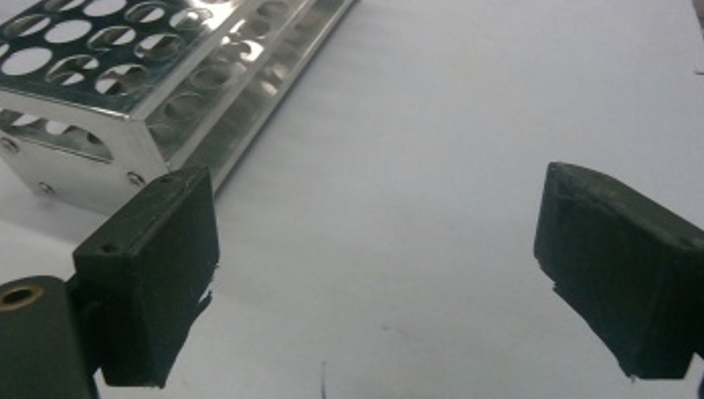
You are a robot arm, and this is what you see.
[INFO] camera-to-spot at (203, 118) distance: 19.3 centimetres
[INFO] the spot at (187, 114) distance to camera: 18.9 centimetres
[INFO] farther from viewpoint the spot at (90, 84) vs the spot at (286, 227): the spot at (286, 227)
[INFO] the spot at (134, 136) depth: 15.6 centimetres
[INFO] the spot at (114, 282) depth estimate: 6.4 centimetres
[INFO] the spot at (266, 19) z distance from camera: 23.8 centimetres
